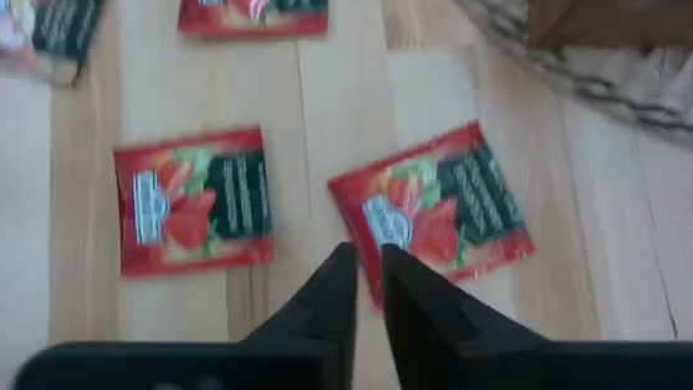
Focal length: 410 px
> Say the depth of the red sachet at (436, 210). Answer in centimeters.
The depth is 19.1 centimeters.
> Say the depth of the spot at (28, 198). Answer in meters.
Estimated at 0.200 meters.
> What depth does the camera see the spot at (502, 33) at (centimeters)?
Estimated at 19.7 centimeters.
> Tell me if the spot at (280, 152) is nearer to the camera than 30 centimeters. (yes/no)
yes
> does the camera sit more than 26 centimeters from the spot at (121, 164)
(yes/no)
no
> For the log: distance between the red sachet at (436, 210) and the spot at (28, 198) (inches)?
I get 8.1 inches.
